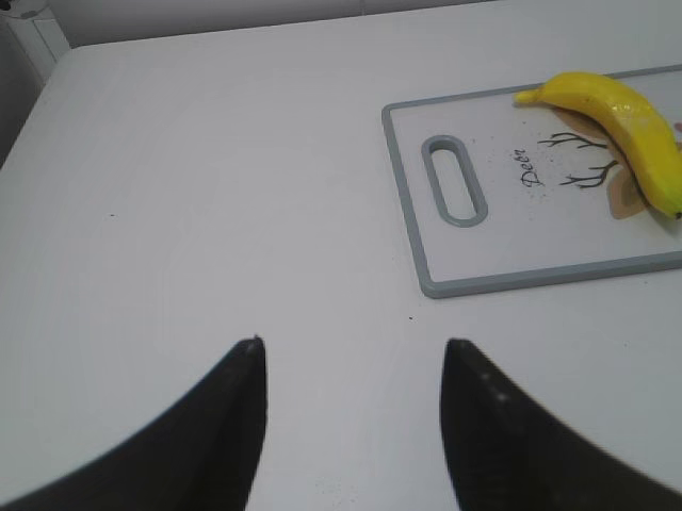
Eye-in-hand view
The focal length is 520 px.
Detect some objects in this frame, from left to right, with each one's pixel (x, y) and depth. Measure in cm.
- white cutting board: [537, 230]; 41.2 cm
- yellow banana: [647, 141]; 41.9 cm

